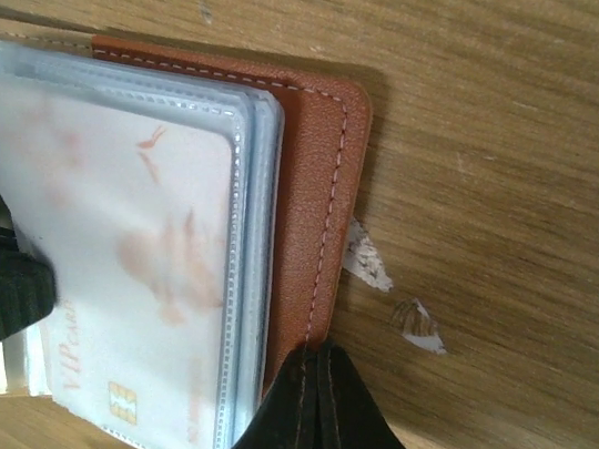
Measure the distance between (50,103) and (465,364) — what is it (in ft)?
0.312

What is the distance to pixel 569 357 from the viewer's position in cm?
7.6

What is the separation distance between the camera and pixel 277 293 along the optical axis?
0.289ft

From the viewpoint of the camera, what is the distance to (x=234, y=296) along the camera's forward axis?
0.282 ft

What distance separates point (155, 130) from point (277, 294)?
0.127 feet

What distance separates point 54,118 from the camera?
85mm

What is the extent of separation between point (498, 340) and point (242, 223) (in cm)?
5.3

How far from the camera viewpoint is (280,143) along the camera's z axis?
7.6cm

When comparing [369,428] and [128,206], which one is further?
[128,206]

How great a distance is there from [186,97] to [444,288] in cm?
5.8

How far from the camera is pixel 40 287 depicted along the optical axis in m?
0.101

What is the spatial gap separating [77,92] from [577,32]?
0.085 m

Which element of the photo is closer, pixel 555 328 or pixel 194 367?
pixel 555 328

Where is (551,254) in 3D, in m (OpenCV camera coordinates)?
(0.043, 0.005, 0.072)

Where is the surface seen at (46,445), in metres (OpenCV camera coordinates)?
(-0.087, 0.076, 0.151)

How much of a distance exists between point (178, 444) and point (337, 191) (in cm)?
7.7

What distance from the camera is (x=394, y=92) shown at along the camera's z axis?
7.2 centimetres

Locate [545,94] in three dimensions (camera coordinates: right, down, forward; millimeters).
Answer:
(38, -20, 65)

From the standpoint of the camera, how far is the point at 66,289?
10.3 cm

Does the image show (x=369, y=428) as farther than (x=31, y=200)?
No

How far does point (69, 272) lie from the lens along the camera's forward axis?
0.100 m
